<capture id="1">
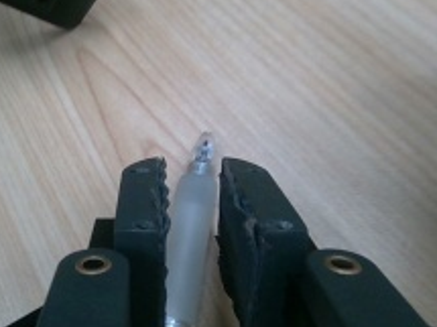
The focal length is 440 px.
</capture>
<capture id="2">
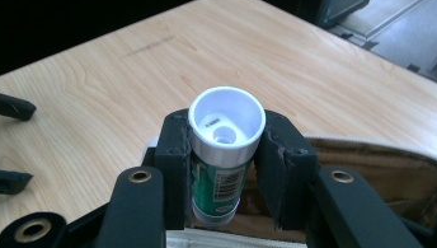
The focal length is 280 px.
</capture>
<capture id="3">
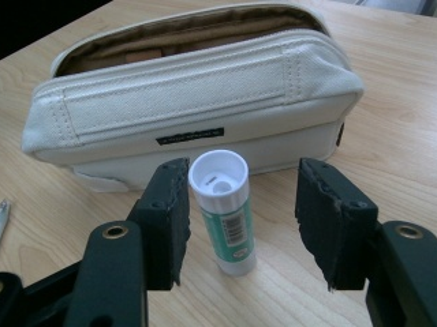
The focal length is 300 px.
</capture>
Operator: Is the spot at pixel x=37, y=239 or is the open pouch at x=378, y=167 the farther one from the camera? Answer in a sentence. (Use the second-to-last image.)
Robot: From the camera's viewpoint, the farther of the spot at pixel x=37, y=239 and the open pouch at x=378, y=167 is the open pouch at x=378, y=167.
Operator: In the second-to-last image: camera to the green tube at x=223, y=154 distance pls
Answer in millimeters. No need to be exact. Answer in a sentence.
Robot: The distance from the camera to the green tube at x=223, y=154 is 88 millimeters.
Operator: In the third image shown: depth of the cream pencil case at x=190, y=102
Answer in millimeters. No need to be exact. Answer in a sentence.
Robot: Looking through the camera, the cream pencil case at x=190, y=102 is about 154 millimeters away.
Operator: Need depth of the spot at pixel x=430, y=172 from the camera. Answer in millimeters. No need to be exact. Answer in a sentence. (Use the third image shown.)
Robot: Along the camera's viewing axis, the spot at pixel x=430, y=172 is 220 millimeters out.
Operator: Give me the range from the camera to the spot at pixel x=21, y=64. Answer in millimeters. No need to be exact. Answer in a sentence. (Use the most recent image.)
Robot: The depth of the spot at pixel x=21, y=64 is 415 millimeters.
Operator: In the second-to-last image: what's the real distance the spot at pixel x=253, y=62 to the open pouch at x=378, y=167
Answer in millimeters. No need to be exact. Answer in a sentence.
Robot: The distance of the spot at pixel x=253, y=62 from the open pouch at x=378, y=167 is about 246 millimeters.
